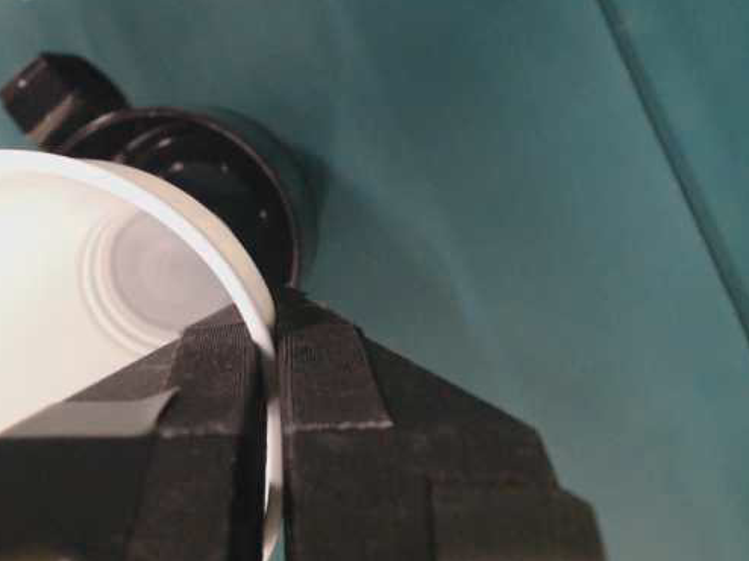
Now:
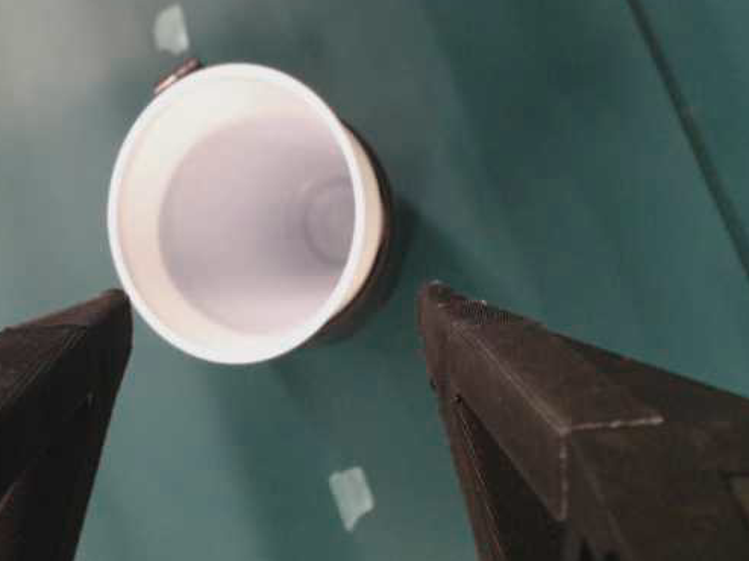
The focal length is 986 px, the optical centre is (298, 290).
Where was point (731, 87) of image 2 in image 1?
out of view
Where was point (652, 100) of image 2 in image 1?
[582, 17]
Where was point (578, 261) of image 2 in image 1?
[507, 208]
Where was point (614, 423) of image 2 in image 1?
on the gripper
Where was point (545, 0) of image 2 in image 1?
out of view
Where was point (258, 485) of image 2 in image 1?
hidden
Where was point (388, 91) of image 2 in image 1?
[280, 27]
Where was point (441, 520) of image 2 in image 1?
hidden
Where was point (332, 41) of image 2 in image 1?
out of view
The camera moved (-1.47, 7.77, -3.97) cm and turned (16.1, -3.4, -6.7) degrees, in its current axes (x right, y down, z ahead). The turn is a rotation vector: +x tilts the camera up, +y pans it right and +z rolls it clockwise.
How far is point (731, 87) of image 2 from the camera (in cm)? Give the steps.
Same point in image 1: out of view, so can't triangulate
Estimated depth ≈ 33.0 cm
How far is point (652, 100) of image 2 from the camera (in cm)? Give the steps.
Same point in image 1: (582, 17)
Lens distortion: small
Without the rotation = (582, 17) rotated by (-16.1, 3.4, 6.7) degrees = (650, 335)
Shift in y = 335 − 100 = 235 px
Pixels from centre = 335 − 290 = 45 px
Depth = (focal length × move down − pixels from centre × move ahead) ÷ shift = (986 × 7.77 − 45 × (-3.97)) ÷ 235 = (7661.22 − (-178.65)) ÷ 235 = 7839.87 ÷ 235 = 33.4 cm
